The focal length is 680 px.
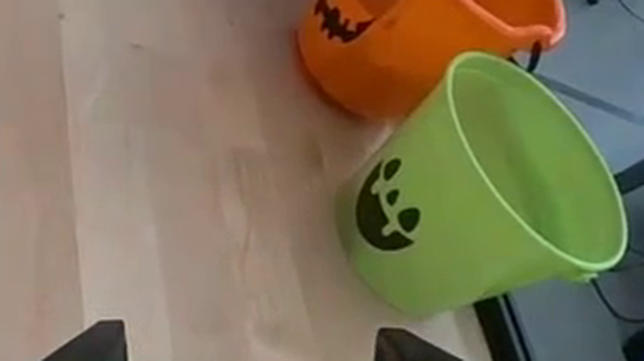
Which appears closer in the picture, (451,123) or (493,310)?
(451,123)

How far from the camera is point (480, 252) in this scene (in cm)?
39.2

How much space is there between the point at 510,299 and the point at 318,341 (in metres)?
0.174

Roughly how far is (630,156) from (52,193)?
10.823 ft

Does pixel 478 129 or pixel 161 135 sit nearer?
pixel 161 135

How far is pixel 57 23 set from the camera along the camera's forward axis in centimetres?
39.1

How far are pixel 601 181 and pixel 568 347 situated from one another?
6.193ft

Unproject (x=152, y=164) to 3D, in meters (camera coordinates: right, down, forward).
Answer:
(-0.098, -0.009, 0.381)

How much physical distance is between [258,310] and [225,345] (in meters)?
0.035

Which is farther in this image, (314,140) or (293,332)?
(314,140)

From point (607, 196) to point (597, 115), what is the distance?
3.053m

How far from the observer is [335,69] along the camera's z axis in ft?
1.639

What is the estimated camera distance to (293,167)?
0.461 meters

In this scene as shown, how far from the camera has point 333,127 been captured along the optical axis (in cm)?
51.5

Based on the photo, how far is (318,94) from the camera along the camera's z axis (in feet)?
1.724

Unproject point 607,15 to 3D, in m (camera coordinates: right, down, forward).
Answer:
(1.539, -0.900, 4.146)

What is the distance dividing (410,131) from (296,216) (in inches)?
3.44

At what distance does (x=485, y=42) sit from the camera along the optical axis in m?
0.445

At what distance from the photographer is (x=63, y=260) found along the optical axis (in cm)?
31.2

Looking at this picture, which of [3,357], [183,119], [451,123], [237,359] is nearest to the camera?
[3,357]

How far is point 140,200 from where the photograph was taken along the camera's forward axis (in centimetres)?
36.3

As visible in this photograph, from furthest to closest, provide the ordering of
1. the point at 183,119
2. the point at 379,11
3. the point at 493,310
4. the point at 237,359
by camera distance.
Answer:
the point at 493,310, the point at 379,11, the point at 183,119, the point at 237,359

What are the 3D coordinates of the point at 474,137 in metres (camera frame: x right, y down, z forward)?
(0.100, -0.028, 0.485)
